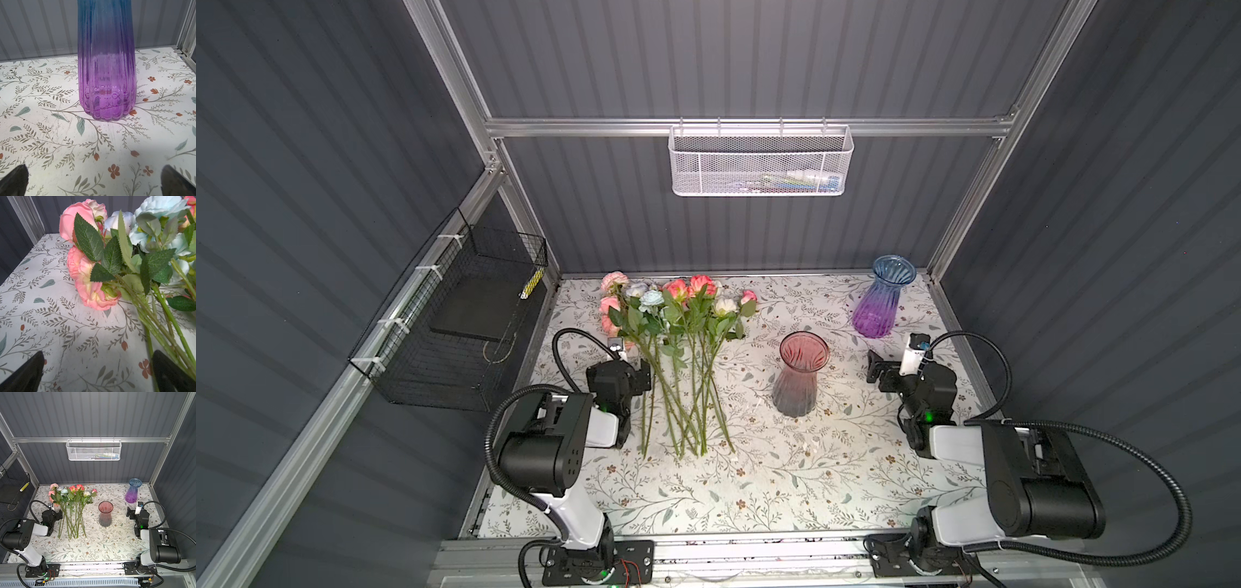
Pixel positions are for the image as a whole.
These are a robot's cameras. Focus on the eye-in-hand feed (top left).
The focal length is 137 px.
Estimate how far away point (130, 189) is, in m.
0.173
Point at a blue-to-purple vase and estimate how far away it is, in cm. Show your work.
Location: (107, 65)
Edge pixels: (77, 49), (134, 48)
Size in the image = √((134 − 77)² + (49 − 48)²) = 57 px
Physical size ≈ 7.9 cm
Distance from the camera = focal length × physical size ÷ size in the image = 137 × 7.9 ÷ 57 = 19.0 cm
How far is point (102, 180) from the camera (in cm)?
18.3
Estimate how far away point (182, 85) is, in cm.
29.2
